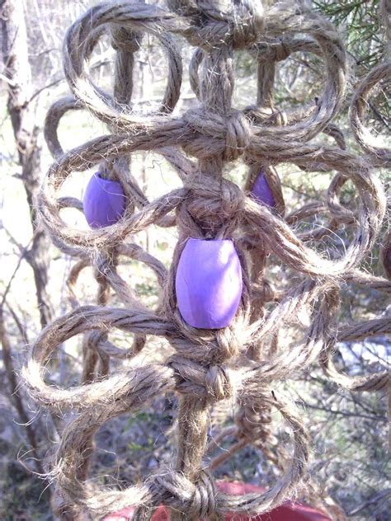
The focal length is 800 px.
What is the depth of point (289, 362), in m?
0.294
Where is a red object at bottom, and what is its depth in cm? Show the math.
Location: (241, 490)
Opposite edges: (104, 519), (327, 516)
Size in pixels = √((327 - 104)² + (519 - 516)²) = 223 px
Physical size ≈ 11.7 cm
Depth = focal length × physical size / size in pixels = 800 × 11.7 / 223 = 42.0 cm
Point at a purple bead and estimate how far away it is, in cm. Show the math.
Location: (209, 283)
Opposite edges: (207, 328), (209, 241)
Size in pixels = √((209 - 207)² + (328 - 241)²) = 87 px
Physical size ≈ 3.0 cm
Depth = focal length × physical size / size in pixels = 800 × 3.0 / 87 = 27.6 cm
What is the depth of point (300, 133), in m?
0.269
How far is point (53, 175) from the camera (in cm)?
27.1
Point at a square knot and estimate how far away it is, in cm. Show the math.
Location: (183, 493)
Opposite edges: (147, 485), (214, 499)
Size in pixels = √((214 - 147)² + (499 - 485)²) = 68 px
Physical size ≈ 2.6 cm
Depth = focal length × physical size / size in pixels = 800 × 2.6 / 68 = 30.6 cm
